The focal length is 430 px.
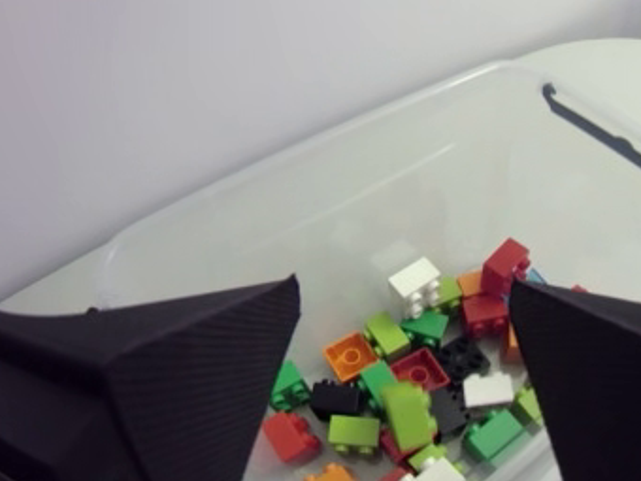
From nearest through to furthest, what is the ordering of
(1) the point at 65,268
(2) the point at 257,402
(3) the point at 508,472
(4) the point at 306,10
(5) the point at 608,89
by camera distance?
(2) the point at 257,402 → (3) the point at 508,472 → (4) the point at 306,10 → (1) the point at 65,268 → (5) the point at 608,89

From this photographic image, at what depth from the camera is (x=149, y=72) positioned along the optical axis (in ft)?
1.240

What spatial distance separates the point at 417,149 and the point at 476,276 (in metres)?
0.122

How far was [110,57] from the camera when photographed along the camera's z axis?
347mm

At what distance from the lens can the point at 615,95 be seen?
0.473 m

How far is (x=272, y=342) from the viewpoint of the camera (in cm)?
9.2

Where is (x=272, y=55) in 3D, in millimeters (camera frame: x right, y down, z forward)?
(-57, -194, 427)

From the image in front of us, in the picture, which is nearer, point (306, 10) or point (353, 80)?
point (306, 10)

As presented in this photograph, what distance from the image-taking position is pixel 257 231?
0.225 m

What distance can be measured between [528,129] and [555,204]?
0.057 m

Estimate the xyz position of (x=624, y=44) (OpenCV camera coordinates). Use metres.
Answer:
(0.541, -0.345, 0.565)

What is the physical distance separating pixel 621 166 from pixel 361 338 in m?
0.212

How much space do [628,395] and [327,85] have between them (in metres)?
0.484

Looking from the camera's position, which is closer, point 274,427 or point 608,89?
point 274,427

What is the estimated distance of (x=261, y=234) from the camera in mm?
227

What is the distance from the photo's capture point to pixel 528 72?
0.231 meters

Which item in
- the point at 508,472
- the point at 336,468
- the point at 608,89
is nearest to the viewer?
the point at 508,472

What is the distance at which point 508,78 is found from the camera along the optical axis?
24.0 cm

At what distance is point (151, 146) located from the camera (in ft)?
1.416

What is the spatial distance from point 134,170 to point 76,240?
0.119m

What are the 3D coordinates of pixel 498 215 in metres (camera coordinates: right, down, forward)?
(0.140, -0.017, 0.315)

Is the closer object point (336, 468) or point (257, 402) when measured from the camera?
point (257, 402)

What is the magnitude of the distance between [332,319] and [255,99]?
275 millimetres
